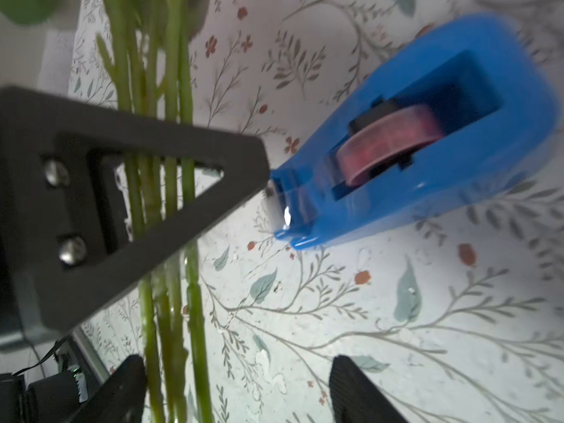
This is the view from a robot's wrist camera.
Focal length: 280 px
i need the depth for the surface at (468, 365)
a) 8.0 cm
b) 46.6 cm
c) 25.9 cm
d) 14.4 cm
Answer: d
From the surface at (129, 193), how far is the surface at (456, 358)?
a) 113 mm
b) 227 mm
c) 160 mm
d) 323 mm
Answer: c
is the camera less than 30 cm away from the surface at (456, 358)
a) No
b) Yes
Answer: b
